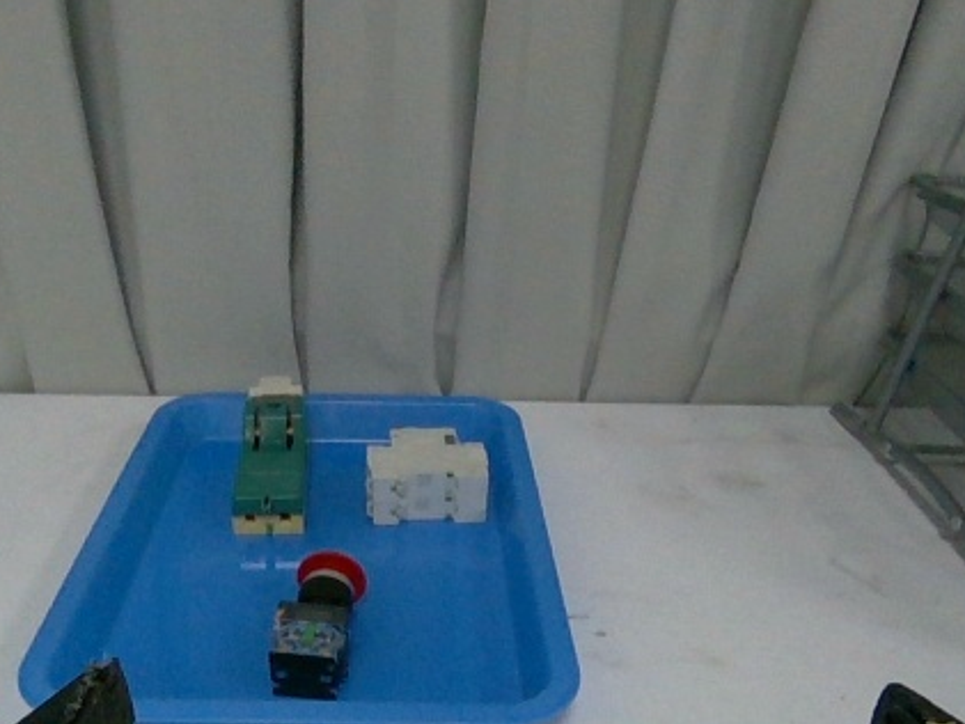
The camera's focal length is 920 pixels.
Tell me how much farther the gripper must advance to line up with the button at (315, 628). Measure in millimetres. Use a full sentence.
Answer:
Counting only the direction the gripper points, the button at (315, 628) is ahead of the jaw tips by 284 millimetres.
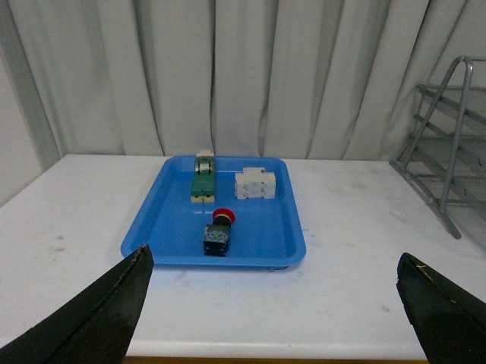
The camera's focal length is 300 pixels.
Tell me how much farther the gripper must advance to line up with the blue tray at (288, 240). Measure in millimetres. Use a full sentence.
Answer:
Counting only the direction the gripper points, the blue tray at (288, 240) is ahead of the jaw tips by 297 millimetres.
